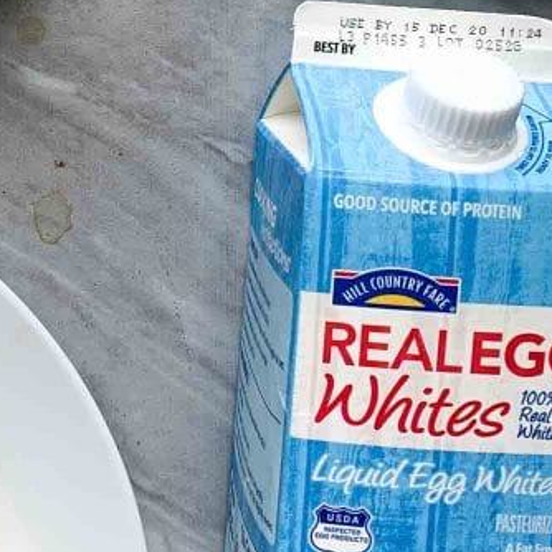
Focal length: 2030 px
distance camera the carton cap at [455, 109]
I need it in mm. ~467 mm
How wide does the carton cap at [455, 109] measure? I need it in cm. ~3.4 cm
